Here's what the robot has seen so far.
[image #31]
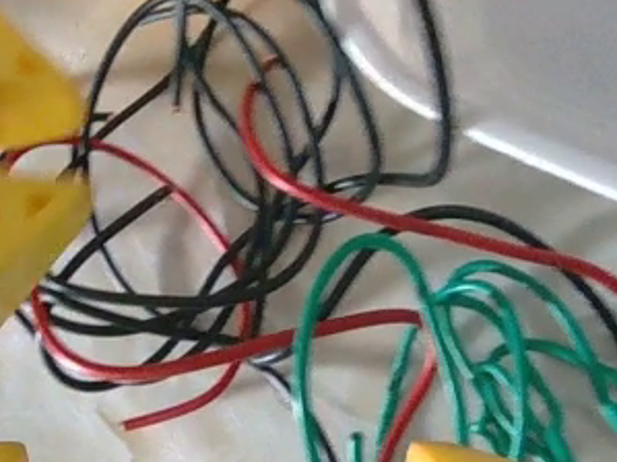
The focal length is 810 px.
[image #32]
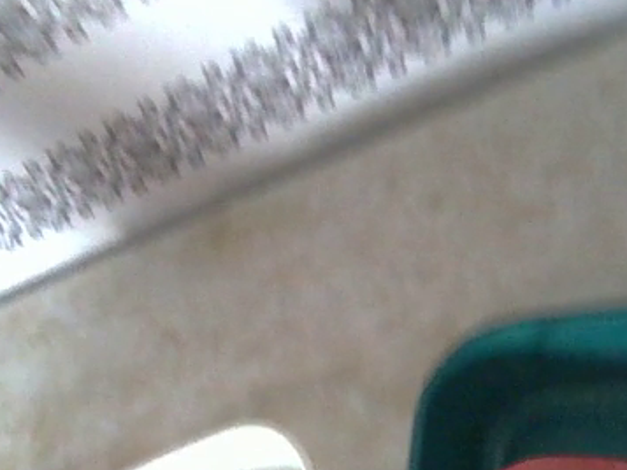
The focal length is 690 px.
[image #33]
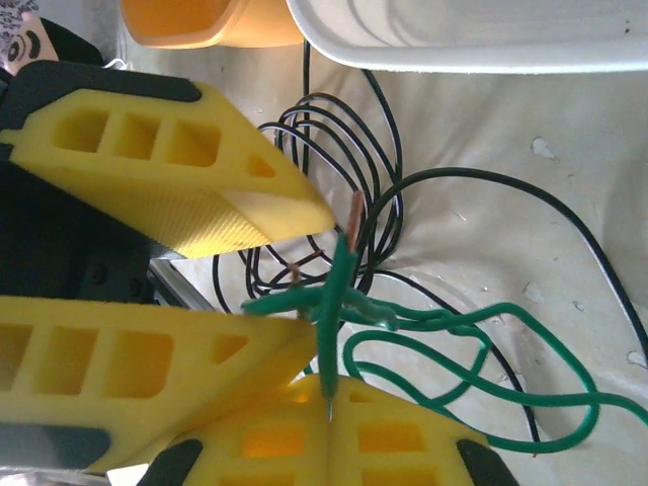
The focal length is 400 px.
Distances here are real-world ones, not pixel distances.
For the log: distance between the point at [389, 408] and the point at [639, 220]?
around 11.0 centimetres
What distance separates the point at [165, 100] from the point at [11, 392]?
around 6.0 centimetres
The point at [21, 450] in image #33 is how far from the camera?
around 6.1 centimetres
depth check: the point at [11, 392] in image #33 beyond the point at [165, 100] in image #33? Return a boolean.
false
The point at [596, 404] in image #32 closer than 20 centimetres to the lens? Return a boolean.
false
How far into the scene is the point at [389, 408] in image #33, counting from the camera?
around 7.4 centimetres
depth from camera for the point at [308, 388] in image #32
around 43.1 centimetres
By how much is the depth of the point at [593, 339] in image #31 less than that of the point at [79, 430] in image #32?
31.4 centimetres
